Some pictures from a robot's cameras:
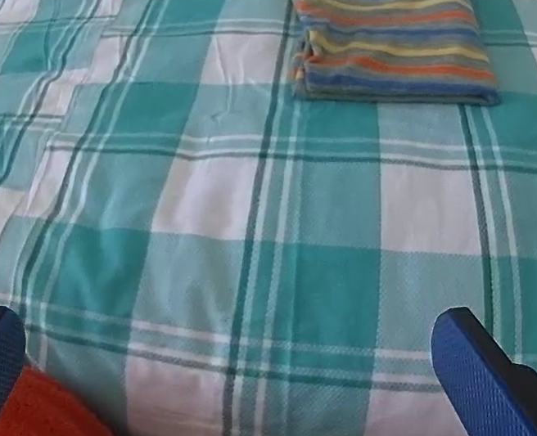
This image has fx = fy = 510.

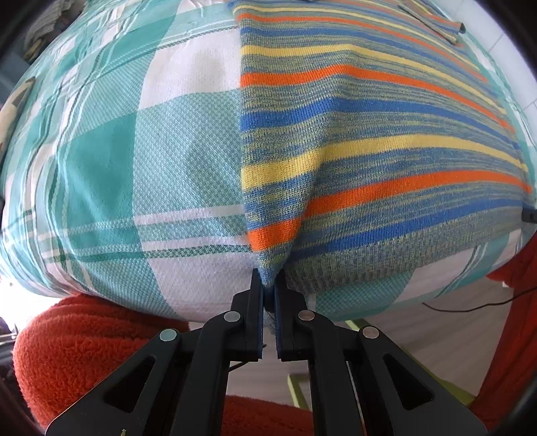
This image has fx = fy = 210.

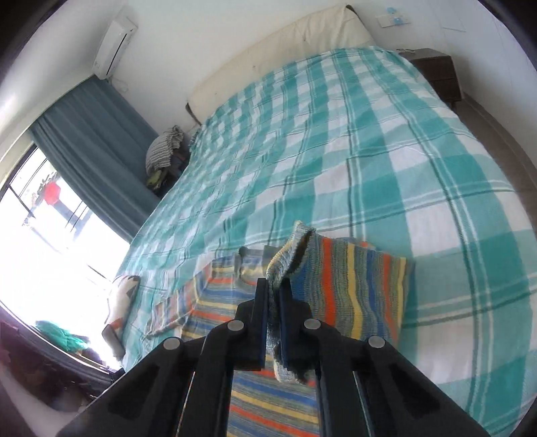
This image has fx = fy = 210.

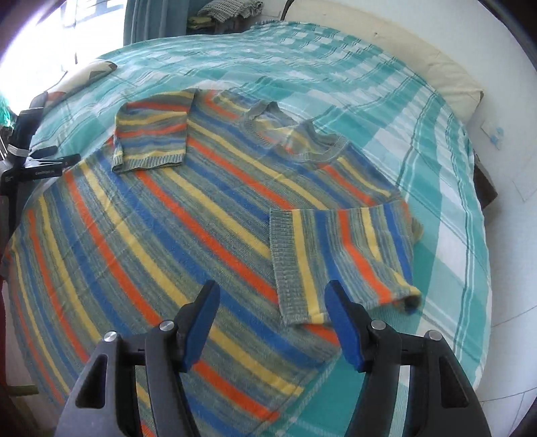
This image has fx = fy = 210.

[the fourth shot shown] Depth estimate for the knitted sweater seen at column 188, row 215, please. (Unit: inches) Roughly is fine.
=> I'd estimate 7 inches.
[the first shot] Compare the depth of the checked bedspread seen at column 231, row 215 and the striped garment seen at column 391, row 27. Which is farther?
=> The striped garment is the more distant one.
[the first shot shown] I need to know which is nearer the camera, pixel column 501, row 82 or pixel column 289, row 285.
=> Should be pixel column 289, row 285.
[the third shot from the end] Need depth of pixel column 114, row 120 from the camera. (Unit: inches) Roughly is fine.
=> Its depth is about 4 inches.
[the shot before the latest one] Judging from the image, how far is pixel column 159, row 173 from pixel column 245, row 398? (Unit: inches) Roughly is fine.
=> Estimated: 97 inches.
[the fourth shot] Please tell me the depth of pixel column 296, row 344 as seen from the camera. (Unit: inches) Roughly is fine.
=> I'd say 5 inches.
